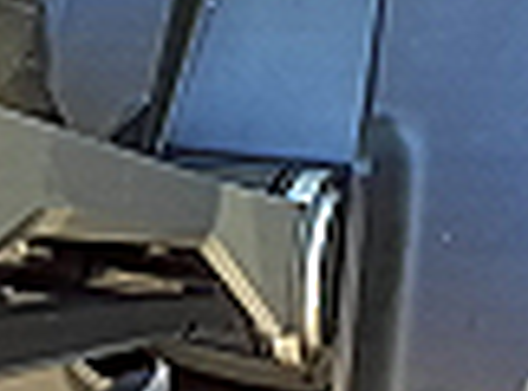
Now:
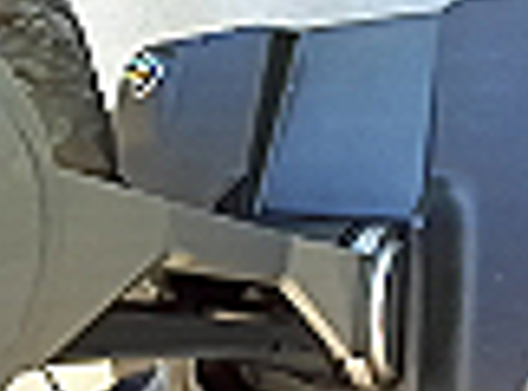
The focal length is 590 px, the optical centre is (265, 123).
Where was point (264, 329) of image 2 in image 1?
[176, 307]
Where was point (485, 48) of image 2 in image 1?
out of view
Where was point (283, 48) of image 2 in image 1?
out of view
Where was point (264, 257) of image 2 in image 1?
[184, 212]
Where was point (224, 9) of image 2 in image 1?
out of view
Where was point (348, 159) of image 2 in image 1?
[274, 90]
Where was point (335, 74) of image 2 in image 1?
out of view
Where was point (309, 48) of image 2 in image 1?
out of view
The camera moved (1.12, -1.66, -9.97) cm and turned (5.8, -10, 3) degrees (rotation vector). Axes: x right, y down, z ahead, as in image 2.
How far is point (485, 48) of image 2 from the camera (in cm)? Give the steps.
Same point in image 1: out of view, so can't triangulate
Depth by eye ≈ 52.8 cm
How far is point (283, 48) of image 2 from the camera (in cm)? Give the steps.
Same point in image 1: out of view, so can't triangulate
Depth by eye ≈ 68.8 cm
